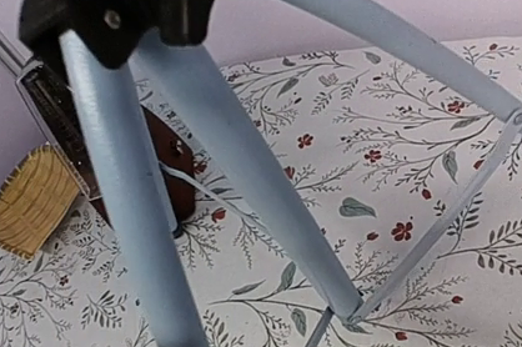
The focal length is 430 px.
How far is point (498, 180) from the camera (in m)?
0.283
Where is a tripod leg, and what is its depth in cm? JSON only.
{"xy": [145, 281], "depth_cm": 9.4}
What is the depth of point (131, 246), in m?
0.092
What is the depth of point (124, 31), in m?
0.085
